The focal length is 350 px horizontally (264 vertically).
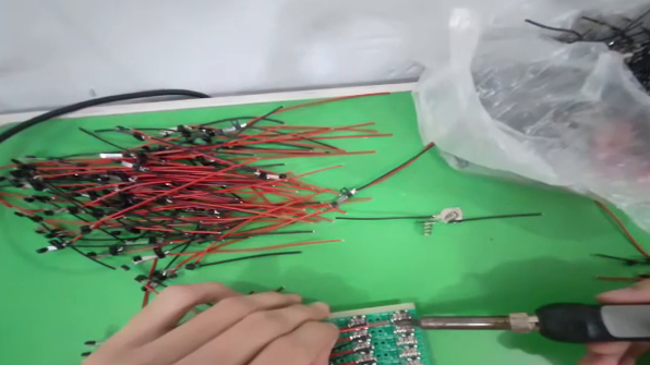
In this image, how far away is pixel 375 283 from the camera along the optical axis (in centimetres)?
18.4

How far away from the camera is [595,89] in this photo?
174mm

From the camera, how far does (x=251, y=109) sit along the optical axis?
0.24 metres

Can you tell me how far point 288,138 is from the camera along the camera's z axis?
0.747 feet

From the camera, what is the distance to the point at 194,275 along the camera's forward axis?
0.19m

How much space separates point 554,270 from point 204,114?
24.2 centimetres

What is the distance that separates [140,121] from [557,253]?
272mm

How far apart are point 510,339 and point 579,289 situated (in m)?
0.06

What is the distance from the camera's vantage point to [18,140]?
23.8 centimetres

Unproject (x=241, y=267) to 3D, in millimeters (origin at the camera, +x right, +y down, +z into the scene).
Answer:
(-47, 64, 191)

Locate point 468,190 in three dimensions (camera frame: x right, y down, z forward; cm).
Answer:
(8.7, 0.7, 21.2)

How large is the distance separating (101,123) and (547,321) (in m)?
0.28

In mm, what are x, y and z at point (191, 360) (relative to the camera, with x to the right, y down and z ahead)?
(-44, 77, 101)

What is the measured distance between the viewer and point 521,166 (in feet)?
0.47

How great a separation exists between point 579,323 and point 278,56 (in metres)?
0.26

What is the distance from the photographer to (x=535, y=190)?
0.21 m

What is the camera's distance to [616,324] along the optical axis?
4.73 inches
